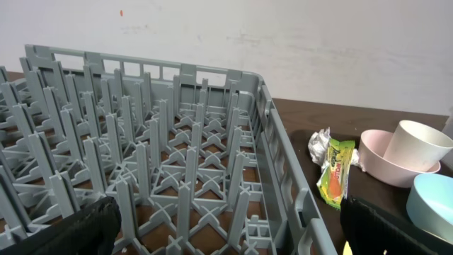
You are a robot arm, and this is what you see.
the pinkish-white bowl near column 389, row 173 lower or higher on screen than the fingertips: Higher.
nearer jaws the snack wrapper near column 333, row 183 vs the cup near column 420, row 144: The snack wrapper.
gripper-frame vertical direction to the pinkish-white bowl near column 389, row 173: Down.
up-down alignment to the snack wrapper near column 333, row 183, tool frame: Down: 14.6 cm.
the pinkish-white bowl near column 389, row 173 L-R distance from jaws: Right: 25.5 cm.
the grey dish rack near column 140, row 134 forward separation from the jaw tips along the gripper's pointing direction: 27.6 cm.
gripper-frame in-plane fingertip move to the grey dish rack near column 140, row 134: Left: 15.0 cm, down: 11.2 cm.
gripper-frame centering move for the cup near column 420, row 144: Right: 28.7 cm, down: 9.9 cm.
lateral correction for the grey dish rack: Left.
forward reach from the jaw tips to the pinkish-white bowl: 22.1 cm.
